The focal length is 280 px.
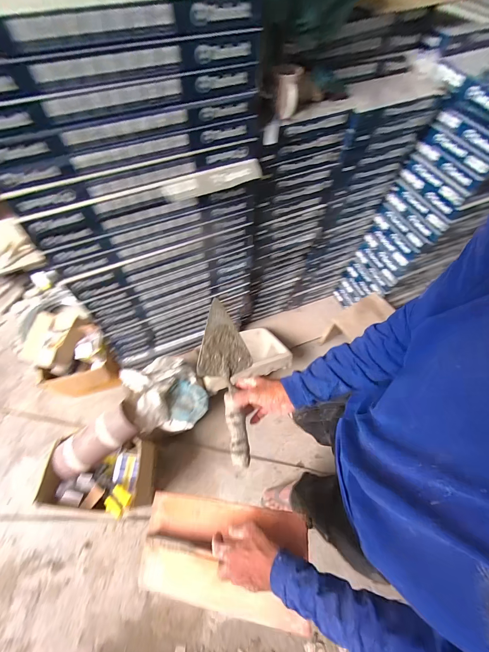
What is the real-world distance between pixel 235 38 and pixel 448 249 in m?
1.225

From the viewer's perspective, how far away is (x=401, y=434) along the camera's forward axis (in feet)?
1.039

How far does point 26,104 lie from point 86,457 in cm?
105.1

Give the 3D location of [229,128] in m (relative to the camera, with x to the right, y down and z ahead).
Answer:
(-0.040, -0.493, 0.700)

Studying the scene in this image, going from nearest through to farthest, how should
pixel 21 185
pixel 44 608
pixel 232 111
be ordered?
pixel 21 185, pixel 232 111, pixel 44 608

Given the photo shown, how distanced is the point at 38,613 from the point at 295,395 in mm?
1373

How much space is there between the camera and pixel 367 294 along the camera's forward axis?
5.048 feet

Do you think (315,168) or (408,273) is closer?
(315,168)

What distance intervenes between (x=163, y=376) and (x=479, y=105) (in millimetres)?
1384

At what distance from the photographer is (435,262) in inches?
53.83

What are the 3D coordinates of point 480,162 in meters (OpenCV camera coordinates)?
(0.775, -0.540, 0.963)

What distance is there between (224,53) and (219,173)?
0.231 metres

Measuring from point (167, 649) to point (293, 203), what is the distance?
1.659 metres

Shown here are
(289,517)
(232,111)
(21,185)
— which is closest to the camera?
(289,517)

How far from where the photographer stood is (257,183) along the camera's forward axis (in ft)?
2.783

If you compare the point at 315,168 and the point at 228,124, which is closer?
the point at 228,124

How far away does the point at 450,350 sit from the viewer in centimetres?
25.8

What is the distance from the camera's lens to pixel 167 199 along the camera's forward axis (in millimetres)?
737

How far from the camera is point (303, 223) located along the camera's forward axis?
44.09 inches

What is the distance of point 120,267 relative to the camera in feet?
2.752

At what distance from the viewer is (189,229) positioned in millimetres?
858

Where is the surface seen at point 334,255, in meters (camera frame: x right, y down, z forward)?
(0.453, -0.355, 1.436)

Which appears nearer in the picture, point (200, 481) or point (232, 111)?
point (232, 111)
